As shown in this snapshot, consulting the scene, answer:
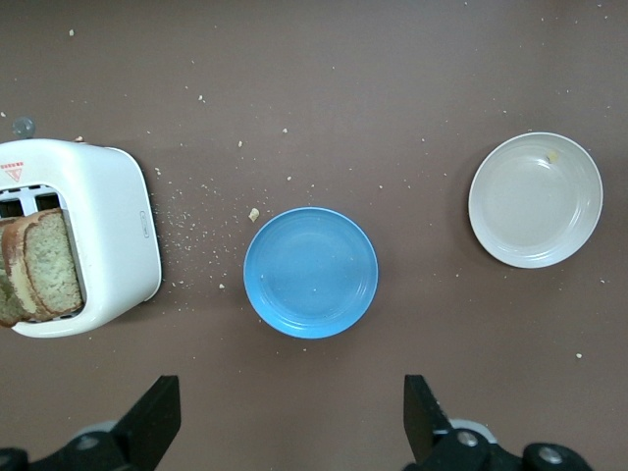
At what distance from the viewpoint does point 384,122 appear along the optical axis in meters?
0.557

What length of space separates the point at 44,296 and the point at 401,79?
520mm

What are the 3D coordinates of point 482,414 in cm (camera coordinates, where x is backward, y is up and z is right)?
(-61.9, -28.7, 27.0)

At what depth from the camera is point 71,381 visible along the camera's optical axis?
60.3 cm

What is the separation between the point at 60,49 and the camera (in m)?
0.537

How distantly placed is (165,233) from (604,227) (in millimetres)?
673

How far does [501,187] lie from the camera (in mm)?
548

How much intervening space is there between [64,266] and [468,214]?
1.748 feet

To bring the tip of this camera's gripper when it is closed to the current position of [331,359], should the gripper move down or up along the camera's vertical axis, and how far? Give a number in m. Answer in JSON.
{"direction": "down", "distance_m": 0.128}

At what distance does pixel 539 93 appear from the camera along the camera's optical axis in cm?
55.3

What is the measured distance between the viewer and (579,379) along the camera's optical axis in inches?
24.11

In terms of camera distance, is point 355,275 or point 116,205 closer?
point 116,205

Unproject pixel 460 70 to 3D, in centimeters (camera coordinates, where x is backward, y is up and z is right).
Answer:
(-54.8, 24.6, 20.8)

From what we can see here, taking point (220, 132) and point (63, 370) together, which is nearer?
point (220, 132)

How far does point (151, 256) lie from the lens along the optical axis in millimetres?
541

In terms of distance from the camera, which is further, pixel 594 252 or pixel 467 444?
pixel 594 252

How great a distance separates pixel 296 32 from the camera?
539mm

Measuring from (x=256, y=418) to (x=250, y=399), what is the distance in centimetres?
3.4

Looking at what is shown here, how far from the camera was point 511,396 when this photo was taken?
0.615m

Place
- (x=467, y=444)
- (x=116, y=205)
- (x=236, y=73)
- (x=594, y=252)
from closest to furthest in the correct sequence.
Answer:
(x=467, y=444)
(x=116, y=205)
(x=236, y=73)
(x=594, y=252)

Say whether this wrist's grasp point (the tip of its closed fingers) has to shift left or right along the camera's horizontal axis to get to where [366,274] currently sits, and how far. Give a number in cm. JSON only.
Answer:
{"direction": "right", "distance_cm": 8.4}

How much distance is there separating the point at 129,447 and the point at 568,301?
2.175 ft

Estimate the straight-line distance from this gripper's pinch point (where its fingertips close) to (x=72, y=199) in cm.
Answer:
36.9

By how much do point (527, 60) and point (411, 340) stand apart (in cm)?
45.2

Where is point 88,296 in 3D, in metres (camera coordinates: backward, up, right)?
(-0.422, -0.064, -0.256)

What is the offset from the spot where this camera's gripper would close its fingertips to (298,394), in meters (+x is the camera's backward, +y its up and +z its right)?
(-0.447, -0.188, -0.020)

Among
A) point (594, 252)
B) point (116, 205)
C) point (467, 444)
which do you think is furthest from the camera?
point (594, 252)
